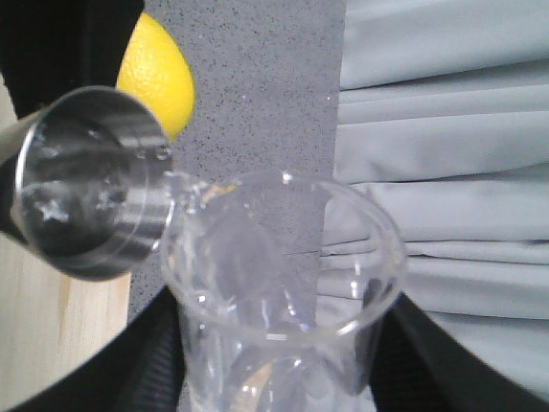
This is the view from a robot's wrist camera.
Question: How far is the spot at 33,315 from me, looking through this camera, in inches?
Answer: I'd say 10.6 in.

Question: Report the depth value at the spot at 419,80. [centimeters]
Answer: 56.3 cm, roughly.

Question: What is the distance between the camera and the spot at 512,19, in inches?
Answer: About 19.2 in.

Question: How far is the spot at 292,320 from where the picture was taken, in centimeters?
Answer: Roughly 12.7 cm from the viewpoint.

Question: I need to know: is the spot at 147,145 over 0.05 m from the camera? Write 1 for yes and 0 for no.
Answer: 1

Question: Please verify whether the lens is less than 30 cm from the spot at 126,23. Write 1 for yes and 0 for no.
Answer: 1

